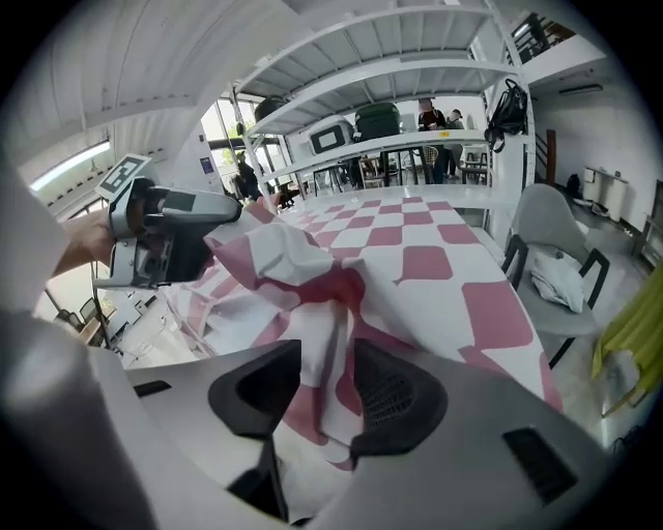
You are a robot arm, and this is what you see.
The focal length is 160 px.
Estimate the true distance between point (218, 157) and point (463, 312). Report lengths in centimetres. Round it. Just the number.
575
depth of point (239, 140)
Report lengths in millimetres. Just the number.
4077
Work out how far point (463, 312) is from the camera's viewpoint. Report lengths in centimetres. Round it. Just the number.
12
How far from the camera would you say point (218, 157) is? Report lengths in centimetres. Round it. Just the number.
353
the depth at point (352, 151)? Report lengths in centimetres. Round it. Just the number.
85
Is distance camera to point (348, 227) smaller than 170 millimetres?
No
